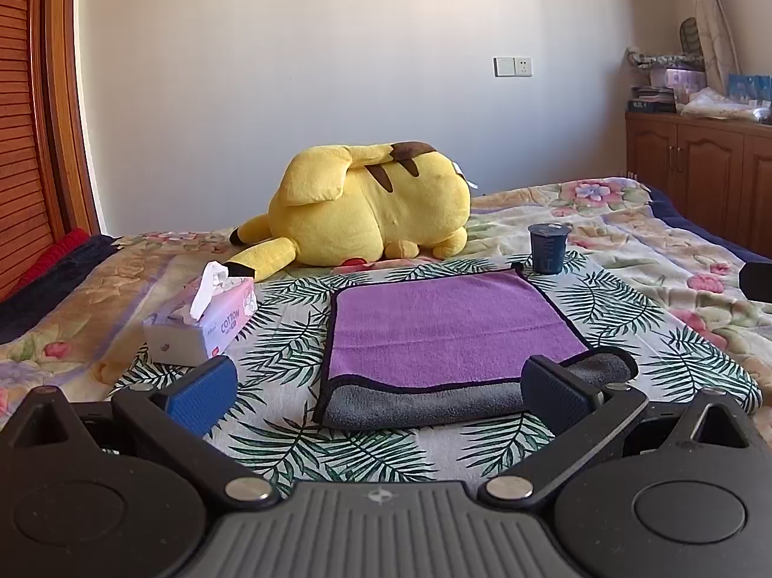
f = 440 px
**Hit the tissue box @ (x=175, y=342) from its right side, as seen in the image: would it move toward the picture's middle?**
no

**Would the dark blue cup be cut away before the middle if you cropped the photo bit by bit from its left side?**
no

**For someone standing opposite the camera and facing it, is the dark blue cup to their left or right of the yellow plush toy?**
left

